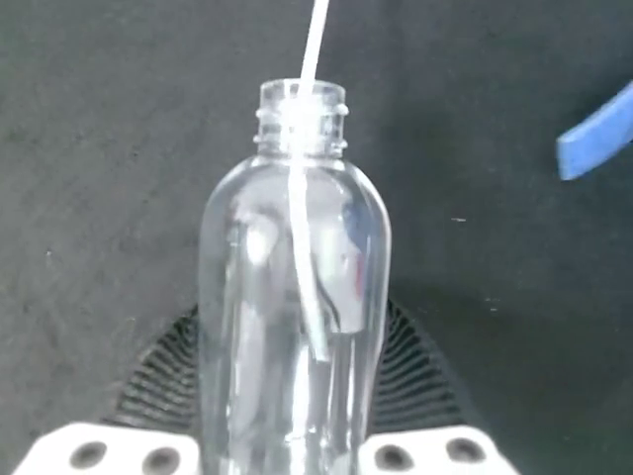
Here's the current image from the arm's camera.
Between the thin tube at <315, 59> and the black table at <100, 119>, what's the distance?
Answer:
roughly 2.6 in
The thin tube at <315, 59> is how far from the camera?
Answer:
roughly 5.1 in
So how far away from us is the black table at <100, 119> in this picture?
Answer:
roughly 5.3 in
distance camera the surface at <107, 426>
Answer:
roughly 3.2 in
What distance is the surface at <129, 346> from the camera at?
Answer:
roughly 5.4 in
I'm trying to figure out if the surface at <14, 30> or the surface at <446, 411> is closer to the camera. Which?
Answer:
the surface at <446, 411>
